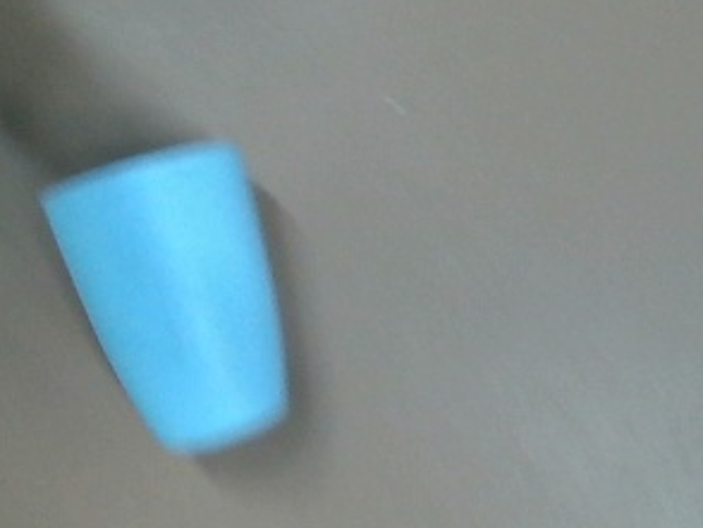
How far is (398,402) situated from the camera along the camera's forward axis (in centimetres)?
39.3

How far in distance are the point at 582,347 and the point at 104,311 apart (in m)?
0.20

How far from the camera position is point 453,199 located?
1.300ft

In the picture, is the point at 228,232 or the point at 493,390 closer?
the point at 228,232

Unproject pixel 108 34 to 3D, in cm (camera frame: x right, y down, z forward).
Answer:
(-10.2, -9.6, 39.9)

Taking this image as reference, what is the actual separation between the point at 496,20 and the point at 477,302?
121 mm

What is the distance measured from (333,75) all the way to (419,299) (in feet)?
0.34

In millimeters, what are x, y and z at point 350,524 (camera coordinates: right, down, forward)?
(0, 112, 391)

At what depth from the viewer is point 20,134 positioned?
396mm

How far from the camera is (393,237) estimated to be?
395mm

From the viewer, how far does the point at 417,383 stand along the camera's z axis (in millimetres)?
394

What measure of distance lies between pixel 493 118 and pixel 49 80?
7.42 inches

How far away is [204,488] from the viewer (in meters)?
0.39

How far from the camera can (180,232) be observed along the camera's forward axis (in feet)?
1.12

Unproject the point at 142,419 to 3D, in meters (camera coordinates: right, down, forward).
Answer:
(-0.088, 0.066, 0.391)

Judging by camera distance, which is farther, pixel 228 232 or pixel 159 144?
pixel 159 144

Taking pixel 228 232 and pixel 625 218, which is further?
pixel 625 218

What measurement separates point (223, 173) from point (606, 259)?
0.17 meters

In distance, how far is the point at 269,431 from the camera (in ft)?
1.29

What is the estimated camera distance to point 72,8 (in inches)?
15.72

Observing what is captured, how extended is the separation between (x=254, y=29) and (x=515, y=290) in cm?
15.6
